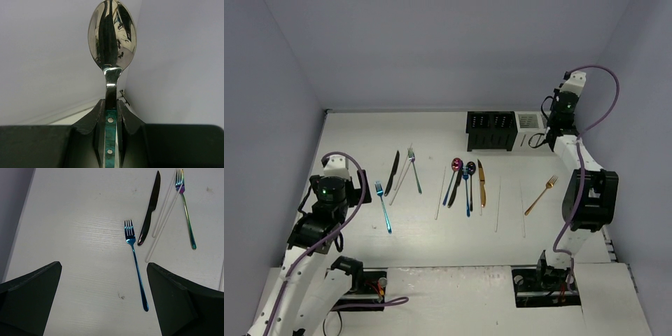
(1) How far is the blue fork @ (137, 265) laterally from where the fingertips are?
Solution: Right 7 cm.
(2) How far in front of the tool tip does the black knife @ (150, 208) sit along the approach axis, ignoring sideways offset?
Solution: Around 23 cm.
(3) Where does the black knife @ (150, 208) sit, left or right, with respect to the gripper?
Solution: Right.
